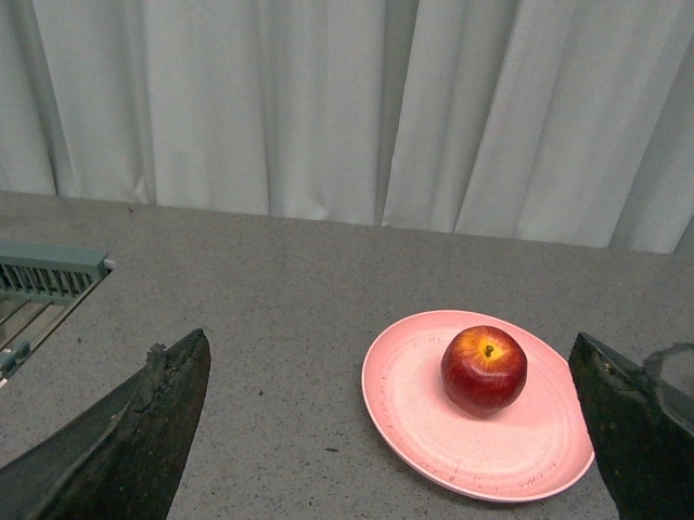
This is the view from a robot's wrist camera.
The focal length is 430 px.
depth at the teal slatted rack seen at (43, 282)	0.650 meters
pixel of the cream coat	No cream coat in view
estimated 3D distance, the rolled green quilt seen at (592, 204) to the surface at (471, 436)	No rolled green quilt in this image
